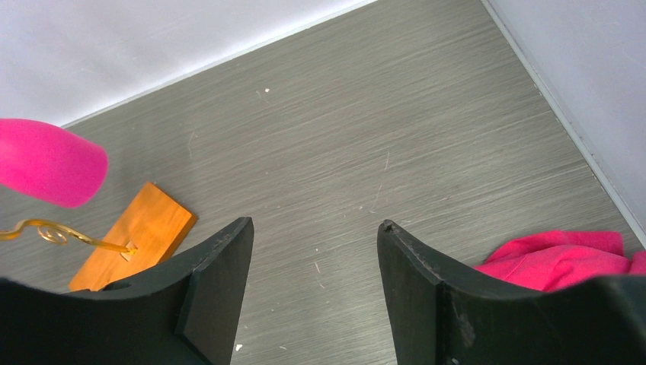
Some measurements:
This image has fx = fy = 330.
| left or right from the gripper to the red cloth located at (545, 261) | Right |
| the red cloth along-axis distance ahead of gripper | 7.3 centimeters |
